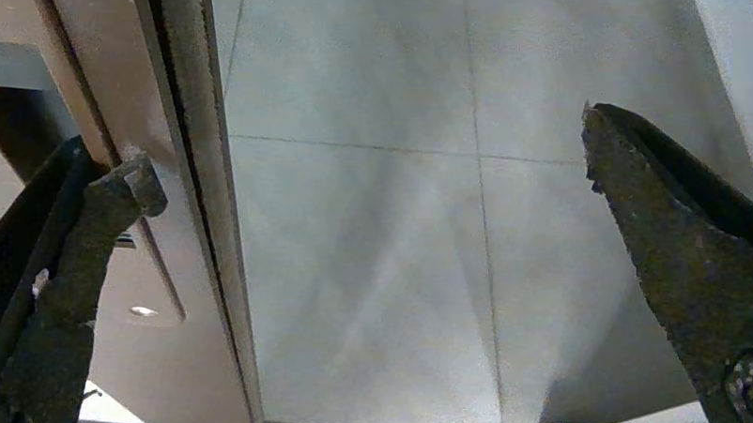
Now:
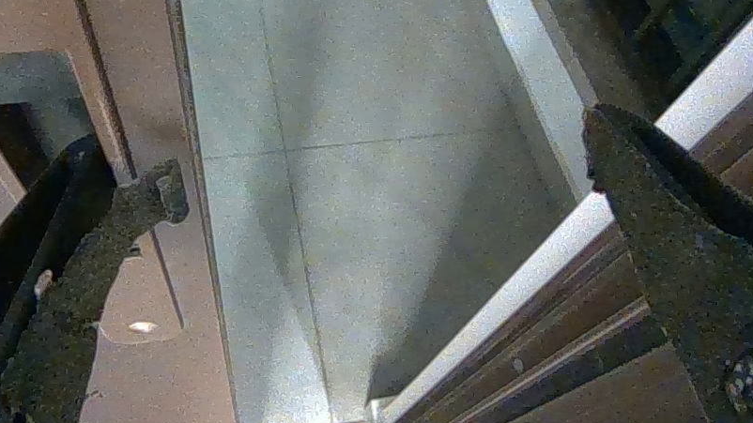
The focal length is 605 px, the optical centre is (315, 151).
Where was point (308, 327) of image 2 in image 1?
[487, 338]
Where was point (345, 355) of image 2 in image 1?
[523, 373]
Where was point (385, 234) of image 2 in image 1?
[574, 260]
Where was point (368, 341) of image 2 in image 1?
[547, 363]
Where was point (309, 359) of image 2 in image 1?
[486, 368]
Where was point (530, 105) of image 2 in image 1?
[747, 156]
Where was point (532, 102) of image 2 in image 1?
[750, 153]
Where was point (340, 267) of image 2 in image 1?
[525, 284]
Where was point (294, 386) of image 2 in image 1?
[470, 391]
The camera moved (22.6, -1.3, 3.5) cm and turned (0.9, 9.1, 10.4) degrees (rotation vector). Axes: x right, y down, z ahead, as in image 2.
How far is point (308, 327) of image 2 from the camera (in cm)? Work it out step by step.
Same point in image 1: (487, 338)
Lens distortion: small
Corrected for the turn = (487, 338) rotated by (-0.9, -9.1, -10.4) degrees = (418, 317)
Parallax in x = 418 - 308 = 110 px
Pixels from centre = 418 - 315 = 103 px
Depth = (focal length * move right - pixels from centre * move ahead) / parallax = (605 * 22.6 - 103 * 3.5) / 110 = (13673 - 360.5) / 110 = 13312.5 / 110 = 121.0 cm
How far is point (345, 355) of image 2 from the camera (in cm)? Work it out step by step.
Same point in image 1: (523, 373)
Lens distortion: small
Corrected for the turn = (523, 373) rotated by (-0.9, -9.1, -10.4) degrees = (457, 342)
Parallax in x = 457 - 345 = 112 px
Pixels from centre = 457 - 315 = 142 px
Depth = (focal length * move right - pixels from centre * move ahead) / parallax = (605 * 22.6 - 142 * 3.5) / 112 = (13673 - 497) / 112 = 13176 / 112 = 117.6 cm
